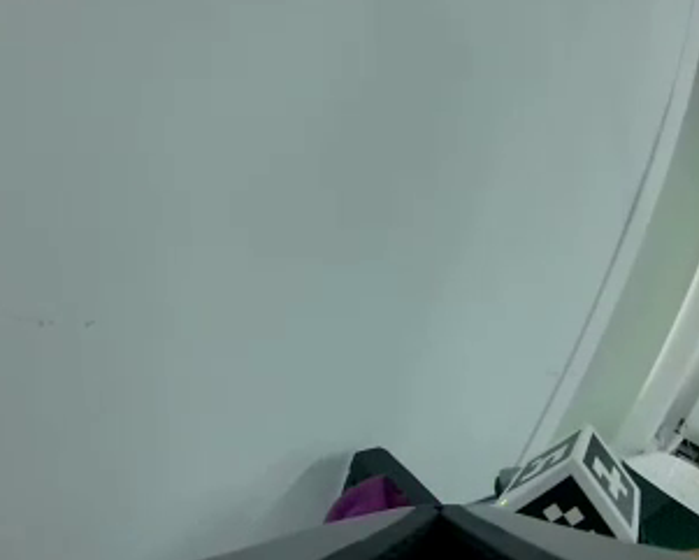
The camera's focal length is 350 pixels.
[request] Which is the more distant of point (228, 431) and point (616, 417)?
[reply] Point (616, 417).
[request] Depth-wise, which is further back, point (465, 94) or point (579, 177)?
[reply] Point (579, 177).
[request] Depth reading at point (690, 338)?
[reply] About 1360 millimeters.
[request] Can you tell how far point (342, 361) is from the camera?
[reply] About 311 millimeters.
